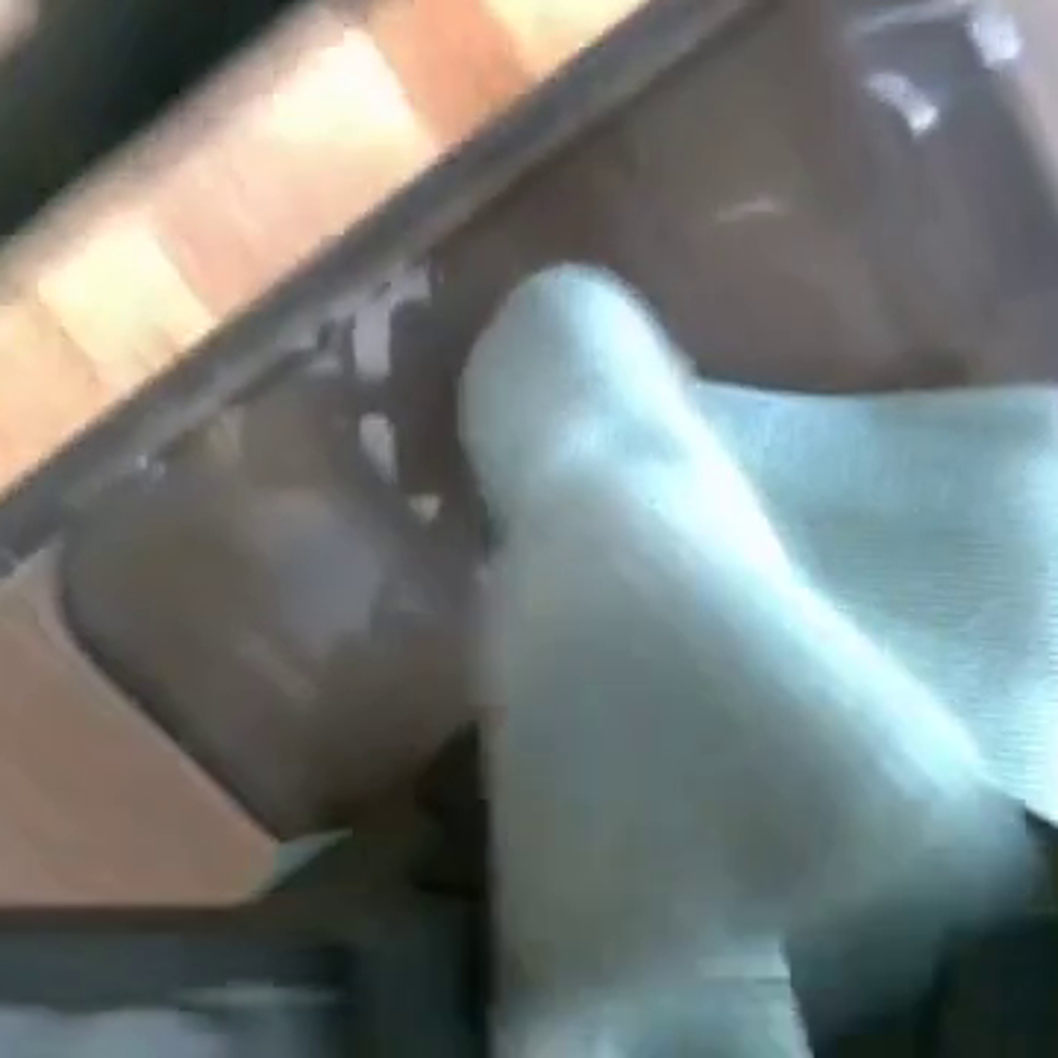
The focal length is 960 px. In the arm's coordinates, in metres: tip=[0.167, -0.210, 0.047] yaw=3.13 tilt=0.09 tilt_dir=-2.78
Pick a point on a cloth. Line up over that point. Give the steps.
Cloth: pixel (747, 630)
Where the gripper would land: (669, 697)
Error right in the image ≈ 0.005 m
Error up in the image ≈ 0.015 m
Image right, in the arm's axes = (cos(yaw), sin(yaw)) = (cos(3.13), sin(3.13)) = (-1.000, 0.012)
Image up, in the arm's axes = (-sin(yaw), cos(yaw)) = (-0.012, -1.000)
Move = error right × image right + error up × image up = 0.005 × (-1.000, 0.012) + 0.015 × (-0.012, -1.000) = (-0.005, -0.015) m
New position = tip + move = (0.167, -0.210) + (-0.005, -0.015) = (0.162, -0.225) m
Distance to move = √((-0.005)² + (-0.015)²) = 0.016 m
Lined up before the move (within 0.02 m)? 0.016 < 0.02, so yes
